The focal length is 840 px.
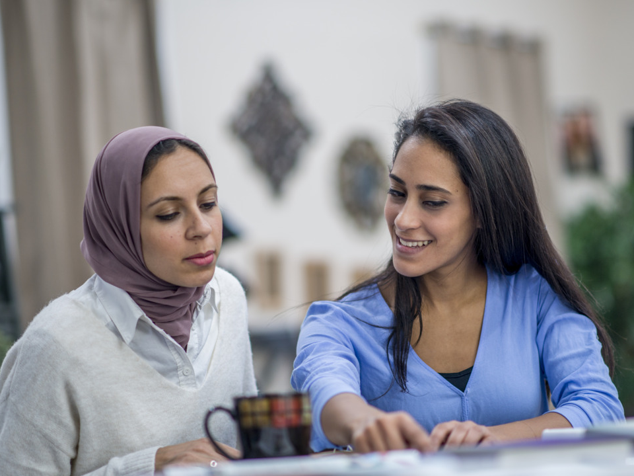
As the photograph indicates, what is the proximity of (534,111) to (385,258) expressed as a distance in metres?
4.60

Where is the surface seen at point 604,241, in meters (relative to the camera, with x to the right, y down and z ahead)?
(1.87, 0.02, 5.36)

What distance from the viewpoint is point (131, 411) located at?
4.28ft

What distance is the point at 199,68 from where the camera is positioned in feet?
15.3

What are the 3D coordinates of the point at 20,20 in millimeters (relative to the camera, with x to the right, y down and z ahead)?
(-1386, -1018, 3996)

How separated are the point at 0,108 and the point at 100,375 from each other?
307 centimetres

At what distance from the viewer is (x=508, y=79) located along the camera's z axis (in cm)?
592

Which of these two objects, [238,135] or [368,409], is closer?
[368,409]

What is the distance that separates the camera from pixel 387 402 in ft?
4.59

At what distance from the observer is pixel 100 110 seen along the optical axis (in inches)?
166

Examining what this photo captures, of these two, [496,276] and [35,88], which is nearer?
[496,276]

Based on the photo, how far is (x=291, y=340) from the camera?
4.39 metres

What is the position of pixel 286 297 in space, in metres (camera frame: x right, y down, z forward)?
(-0.18, 0.34, 4.86)

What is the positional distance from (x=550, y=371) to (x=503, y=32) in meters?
4.98

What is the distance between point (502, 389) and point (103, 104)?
3.30 meters

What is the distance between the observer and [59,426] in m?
1.29

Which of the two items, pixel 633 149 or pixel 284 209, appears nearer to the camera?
pixel 284 209

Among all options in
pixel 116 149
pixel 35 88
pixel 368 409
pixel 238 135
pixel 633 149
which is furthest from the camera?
pixel 633 149

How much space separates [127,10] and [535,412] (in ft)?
11.7

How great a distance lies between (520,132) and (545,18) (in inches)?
48.5

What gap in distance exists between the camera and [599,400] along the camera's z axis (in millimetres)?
1289

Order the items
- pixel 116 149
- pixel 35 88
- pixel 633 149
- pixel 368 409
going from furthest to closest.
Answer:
pixel 633 149 → pixel 35 88 → pixel 116 149 → pixel 368 409

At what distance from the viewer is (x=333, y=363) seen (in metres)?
1.26
